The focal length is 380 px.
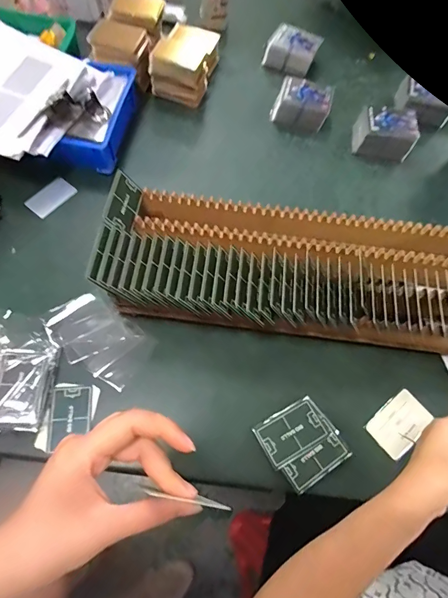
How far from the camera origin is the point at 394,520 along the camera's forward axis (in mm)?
346

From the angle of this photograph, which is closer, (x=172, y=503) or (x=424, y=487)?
(x=172, y=503)

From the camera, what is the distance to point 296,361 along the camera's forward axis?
54.0cm

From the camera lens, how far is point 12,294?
1.912 feet

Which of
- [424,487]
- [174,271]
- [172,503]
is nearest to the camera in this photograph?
[172,503]

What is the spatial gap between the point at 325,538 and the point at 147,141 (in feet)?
2.12

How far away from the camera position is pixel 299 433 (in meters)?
0.49

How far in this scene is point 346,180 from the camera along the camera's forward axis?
2.230ft

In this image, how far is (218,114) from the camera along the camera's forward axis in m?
0.73

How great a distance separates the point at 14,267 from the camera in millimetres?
581

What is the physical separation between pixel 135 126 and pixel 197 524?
104.9cm

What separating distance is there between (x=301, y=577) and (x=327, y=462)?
144 mm

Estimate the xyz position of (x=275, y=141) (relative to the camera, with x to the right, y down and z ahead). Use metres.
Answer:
(0.095, -0.292, 0.704)

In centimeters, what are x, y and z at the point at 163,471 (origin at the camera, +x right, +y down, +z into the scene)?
(-3.9, 11.0, 24.2)

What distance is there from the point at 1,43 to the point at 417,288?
79.4 cm

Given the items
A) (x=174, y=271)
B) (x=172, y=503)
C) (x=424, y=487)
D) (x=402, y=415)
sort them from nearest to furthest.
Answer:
1. (x=172, y=503)
2. (x=424, y=487)
3. (x=174, y=271)
4. (x=402, y=415)

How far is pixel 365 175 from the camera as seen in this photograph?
27.02 inches

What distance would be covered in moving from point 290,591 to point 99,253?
0.41 meters

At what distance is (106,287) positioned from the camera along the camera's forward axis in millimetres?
450

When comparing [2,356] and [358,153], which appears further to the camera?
[358,153]

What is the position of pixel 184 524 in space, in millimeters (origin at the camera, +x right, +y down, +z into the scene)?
(-114, 649, 1092)

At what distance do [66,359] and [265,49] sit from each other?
0.70 meters

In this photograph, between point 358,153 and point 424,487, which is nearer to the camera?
point 424,487
